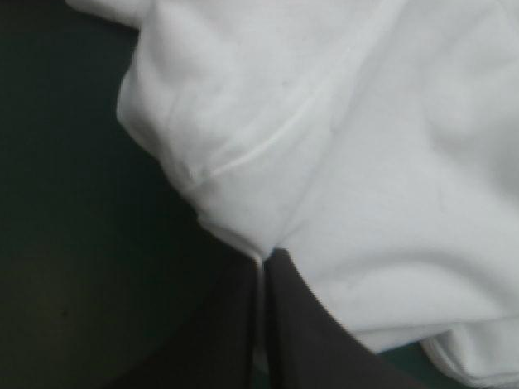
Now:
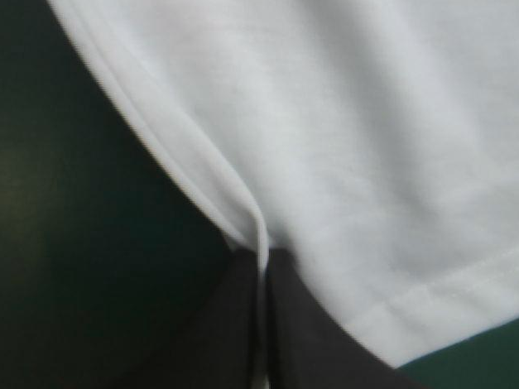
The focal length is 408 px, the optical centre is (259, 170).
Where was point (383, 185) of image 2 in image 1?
out of view
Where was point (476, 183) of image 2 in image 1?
out of view
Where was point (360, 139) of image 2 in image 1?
out of view
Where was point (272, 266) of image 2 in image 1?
on the gripper
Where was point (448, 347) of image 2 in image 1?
out of view
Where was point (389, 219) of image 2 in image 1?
out of view
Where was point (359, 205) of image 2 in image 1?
out of view
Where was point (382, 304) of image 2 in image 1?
out of view
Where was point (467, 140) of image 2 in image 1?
out of view
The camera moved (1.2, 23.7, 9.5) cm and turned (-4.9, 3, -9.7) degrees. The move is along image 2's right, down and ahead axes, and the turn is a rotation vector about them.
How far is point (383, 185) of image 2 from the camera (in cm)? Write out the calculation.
Match in image 1: out of view, so can't triangulate
Depth by eye: about 11.9 cm
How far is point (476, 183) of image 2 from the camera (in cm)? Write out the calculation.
Match in image 1: out of view, so can't triangulate
Depth by eye: about 12.2 cm
